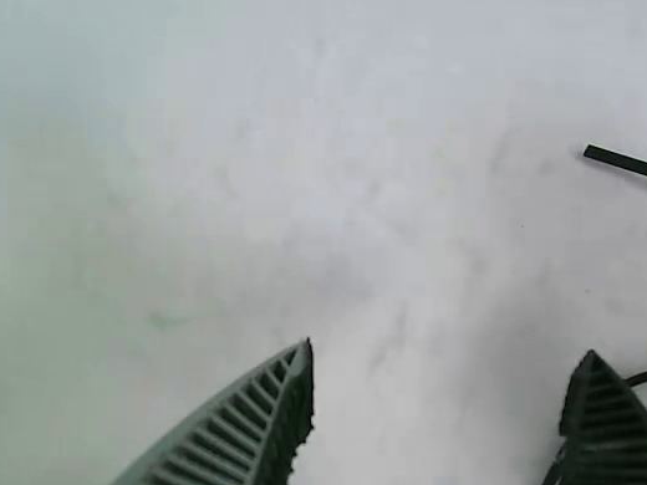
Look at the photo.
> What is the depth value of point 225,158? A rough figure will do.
0.19 m
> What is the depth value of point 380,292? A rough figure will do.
0.18 m
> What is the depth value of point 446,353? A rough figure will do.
0.17 m
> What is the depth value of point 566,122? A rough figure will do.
0.19 m
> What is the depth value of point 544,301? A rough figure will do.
0.18 m
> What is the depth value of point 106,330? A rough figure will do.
0.18 m
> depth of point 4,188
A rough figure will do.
0.19 m
